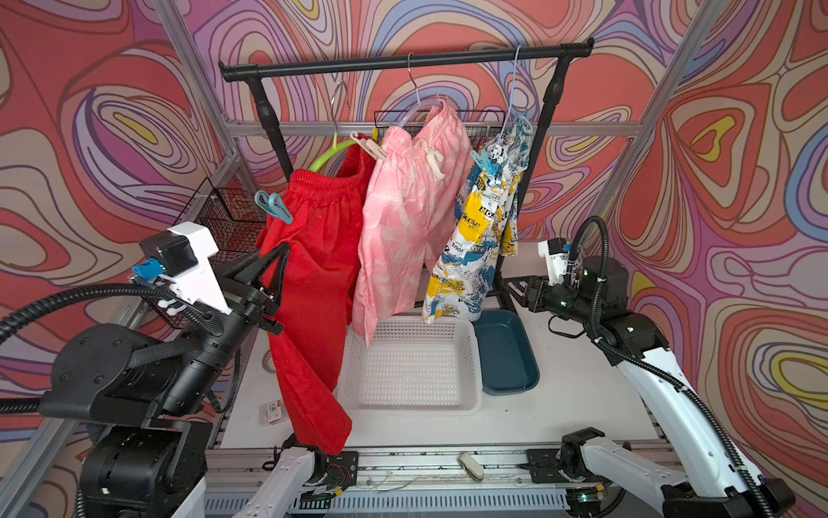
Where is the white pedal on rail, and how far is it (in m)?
(465, 461), 0.740 m
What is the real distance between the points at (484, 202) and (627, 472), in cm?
52.2
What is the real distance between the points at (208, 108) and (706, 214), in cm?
125.7
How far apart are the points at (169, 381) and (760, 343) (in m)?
0.948
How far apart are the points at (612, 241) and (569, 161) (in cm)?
31.4
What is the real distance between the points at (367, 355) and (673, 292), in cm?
83.2
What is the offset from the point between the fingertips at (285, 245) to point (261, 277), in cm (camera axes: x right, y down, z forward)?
-0.8, 4.0, -4.6
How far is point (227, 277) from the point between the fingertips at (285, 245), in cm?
7.8
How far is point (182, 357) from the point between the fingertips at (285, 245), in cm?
16.1
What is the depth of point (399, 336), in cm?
93.0
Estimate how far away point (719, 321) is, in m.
0.692
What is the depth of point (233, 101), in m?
0.861
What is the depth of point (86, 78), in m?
0.533
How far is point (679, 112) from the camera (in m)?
0.818
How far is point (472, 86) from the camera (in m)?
0.852
